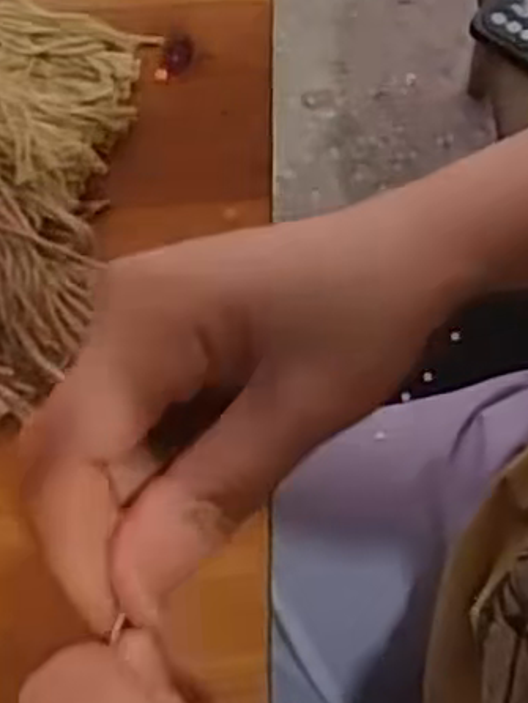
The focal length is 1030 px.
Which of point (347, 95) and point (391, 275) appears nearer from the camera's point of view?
point (391, 275)

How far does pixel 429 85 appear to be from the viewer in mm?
1154

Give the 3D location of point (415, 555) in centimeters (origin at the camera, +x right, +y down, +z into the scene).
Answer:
(7.4, 9.8, 51.1)

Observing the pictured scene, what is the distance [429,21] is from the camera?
1183 mm

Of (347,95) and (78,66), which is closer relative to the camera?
(78,66)

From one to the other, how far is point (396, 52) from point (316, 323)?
3.283ft

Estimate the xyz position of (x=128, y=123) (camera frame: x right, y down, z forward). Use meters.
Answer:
(-0.051, -0.087, 0.392)

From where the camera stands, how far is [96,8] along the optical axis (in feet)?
1.342

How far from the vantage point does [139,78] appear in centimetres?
39.9

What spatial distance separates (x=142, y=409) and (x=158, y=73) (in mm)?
212

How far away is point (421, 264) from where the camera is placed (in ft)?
0.871

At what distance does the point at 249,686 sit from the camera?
13.57 inches

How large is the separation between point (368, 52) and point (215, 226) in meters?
0.851

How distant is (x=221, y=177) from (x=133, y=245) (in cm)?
4.2

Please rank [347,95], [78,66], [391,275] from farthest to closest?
1. [347,95]
2. [78,66]
3. [391,275]

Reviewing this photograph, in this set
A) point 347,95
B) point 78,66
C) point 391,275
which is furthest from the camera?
point 347,95

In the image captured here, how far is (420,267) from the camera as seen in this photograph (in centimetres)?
26.5

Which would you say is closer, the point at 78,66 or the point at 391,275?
the point at 391,275

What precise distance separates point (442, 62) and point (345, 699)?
2.716 feet

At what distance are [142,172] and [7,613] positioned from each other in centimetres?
15.9

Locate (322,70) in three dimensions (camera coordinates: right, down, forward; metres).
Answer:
(0.066, -0.323, 1.159)

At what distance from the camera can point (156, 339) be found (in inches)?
8.93

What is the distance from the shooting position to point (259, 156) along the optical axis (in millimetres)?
390
